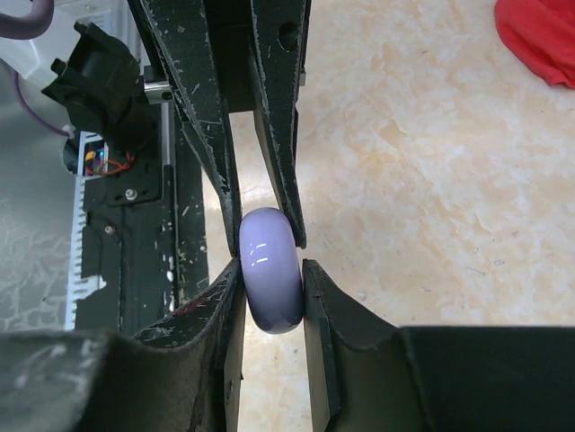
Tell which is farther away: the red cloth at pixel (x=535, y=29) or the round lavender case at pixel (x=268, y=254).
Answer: the red cloth
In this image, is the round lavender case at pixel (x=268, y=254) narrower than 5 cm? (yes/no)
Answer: yes
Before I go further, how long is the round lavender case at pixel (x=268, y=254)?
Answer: about 4.6 cm
